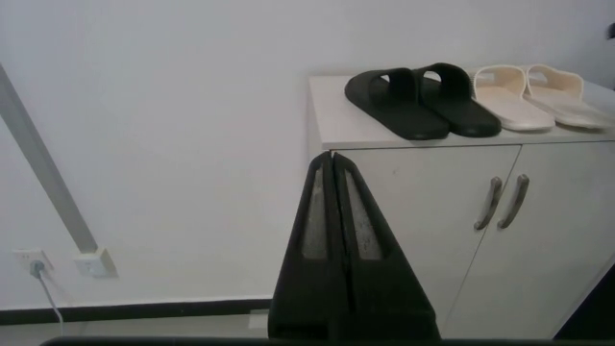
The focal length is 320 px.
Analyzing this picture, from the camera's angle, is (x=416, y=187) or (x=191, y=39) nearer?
(x=416, y=187)

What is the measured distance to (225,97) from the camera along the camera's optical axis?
0.56 meters

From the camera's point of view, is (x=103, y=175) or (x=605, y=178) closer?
(x=605, y=178)

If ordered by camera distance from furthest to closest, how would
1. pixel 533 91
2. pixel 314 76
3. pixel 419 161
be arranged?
pixel 314 76 → pixel 533 91 → pixel 419 161

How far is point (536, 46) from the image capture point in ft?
1.82

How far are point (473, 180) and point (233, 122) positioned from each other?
1.331ft

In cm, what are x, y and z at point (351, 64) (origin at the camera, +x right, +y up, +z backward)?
(7.9, 19.2, -54.4)

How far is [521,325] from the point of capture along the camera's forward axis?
587 mm

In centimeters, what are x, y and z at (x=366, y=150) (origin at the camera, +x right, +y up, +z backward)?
(6.5, 2.7, -33.4)

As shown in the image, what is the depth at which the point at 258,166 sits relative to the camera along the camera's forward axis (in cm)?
63.2

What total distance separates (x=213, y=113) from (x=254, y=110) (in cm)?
7.3

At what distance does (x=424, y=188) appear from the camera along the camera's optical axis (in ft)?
1.23

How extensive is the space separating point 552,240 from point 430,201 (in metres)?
0.22

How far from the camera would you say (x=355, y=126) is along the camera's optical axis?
35.9cm

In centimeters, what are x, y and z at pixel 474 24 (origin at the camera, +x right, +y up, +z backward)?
(28.5, 25.4, -52.5)

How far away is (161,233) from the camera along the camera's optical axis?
710mm

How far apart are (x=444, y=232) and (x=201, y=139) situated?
1.461 feet

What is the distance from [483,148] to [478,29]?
0.30 meters

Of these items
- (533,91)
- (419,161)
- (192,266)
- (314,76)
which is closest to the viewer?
(419,161)

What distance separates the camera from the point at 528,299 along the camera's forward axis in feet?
1.75

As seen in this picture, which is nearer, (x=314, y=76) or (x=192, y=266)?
(x=314, y=76)

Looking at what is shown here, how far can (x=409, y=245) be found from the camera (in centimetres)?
42.9

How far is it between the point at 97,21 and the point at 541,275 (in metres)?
0.80
